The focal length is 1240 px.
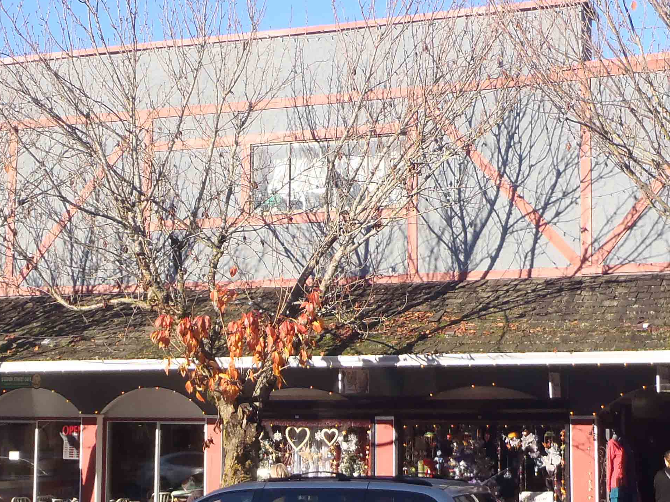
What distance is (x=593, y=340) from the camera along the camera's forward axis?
43.4ft

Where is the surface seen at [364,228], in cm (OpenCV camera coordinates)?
(33, -25, 1401)

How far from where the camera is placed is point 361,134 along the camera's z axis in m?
14.4

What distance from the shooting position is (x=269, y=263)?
1642 cm

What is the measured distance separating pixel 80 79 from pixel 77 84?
106cm

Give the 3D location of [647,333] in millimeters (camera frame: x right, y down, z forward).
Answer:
(3360, 890, 13114)

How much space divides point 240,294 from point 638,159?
236 inches

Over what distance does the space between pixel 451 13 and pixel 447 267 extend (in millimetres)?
3304

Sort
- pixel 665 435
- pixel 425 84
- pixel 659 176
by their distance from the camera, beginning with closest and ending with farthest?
1. pixel 659 176
2. pixel 425 84
3. pixel 665 435

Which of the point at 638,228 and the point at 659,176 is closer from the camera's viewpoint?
the point at 659,176

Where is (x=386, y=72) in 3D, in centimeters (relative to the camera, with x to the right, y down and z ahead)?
(62, -212, 1472)

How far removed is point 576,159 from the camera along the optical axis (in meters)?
15.5

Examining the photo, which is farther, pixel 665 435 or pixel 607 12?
pixel 665 435

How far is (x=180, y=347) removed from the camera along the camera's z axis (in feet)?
43.3

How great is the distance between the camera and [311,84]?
1646 cm

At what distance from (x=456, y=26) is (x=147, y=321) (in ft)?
17.9

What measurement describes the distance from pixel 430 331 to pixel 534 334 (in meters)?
1.26

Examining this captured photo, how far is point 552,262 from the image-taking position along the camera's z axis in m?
15.4

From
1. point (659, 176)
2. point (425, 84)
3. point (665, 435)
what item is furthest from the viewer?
point (665, 435)

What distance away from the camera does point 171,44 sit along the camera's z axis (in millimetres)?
14632

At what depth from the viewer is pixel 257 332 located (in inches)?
496

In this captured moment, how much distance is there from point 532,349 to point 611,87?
300 centimetres
